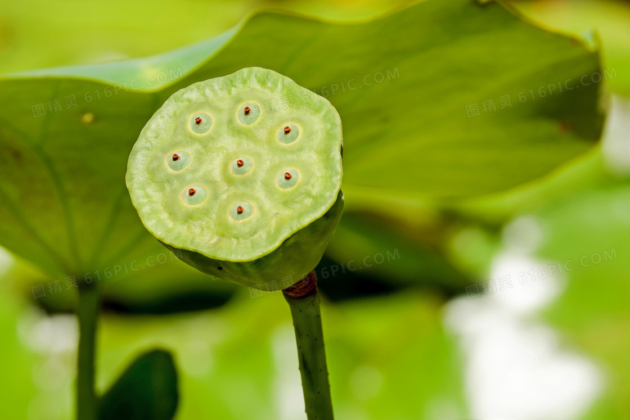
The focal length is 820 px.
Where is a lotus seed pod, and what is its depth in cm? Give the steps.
Pixel: (242, 177)
Edges: (162, 105), (323, 251)
Size in the image = √((323 - 162)² + (251 - 105)²) = 217 px
Physical size ≈ 6.5 cm
Distance from the camera = focal length · physical size / size in the image = 820 · 6.5 / 217 = 24.6 cm
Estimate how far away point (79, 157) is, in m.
0.316
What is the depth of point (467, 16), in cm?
32.2
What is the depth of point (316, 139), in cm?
24.6
